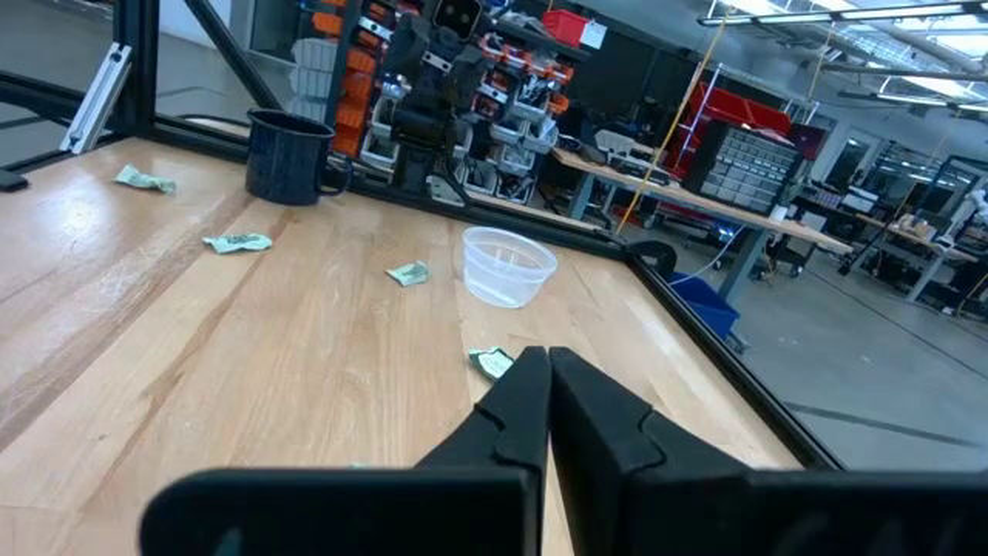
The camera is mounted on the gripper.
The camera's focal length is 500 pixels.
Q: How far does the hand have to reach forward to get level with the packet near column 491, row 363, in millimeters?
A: 271 mm
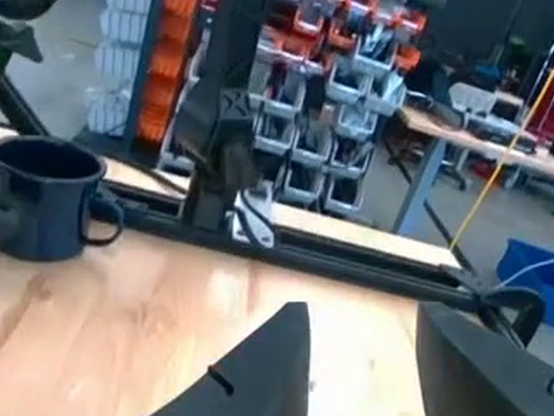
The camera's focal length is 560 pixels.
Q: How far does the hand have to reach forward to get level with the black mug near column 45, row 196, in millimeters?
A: 367 mm
